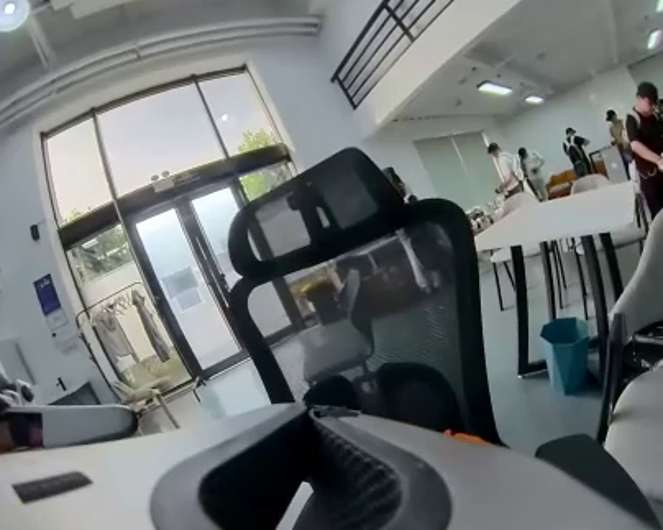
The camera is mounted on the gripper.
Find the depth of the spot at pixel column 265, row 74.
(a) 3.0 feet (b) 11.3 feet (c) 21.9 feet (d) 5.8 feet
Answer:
b
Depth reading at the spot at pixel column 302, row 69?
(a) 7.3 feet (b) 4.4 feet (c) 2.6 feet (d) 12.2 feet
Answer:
d
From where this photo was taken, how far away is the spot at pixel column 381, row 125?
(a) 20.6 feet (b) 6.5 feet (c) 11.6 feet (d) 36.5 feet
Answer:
c
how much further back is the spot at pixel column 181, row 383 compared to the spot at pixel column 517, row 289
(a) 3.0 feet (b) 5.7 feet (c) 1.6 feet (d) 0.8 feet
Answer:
b
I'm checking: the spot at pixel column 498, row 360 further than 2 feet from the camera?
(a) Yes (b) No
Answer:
a
